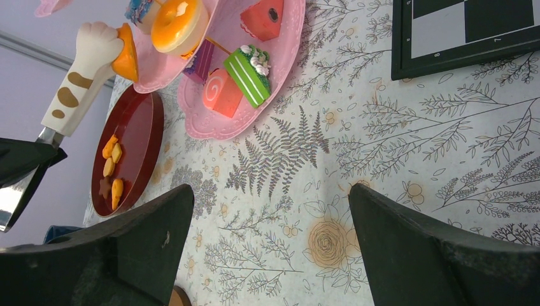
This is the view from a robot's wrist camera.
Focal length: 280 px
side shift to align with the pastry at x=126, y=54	155 mm to the left
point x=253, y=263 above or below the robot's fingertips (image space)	below
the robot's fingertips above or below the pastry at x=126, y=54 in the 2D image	below
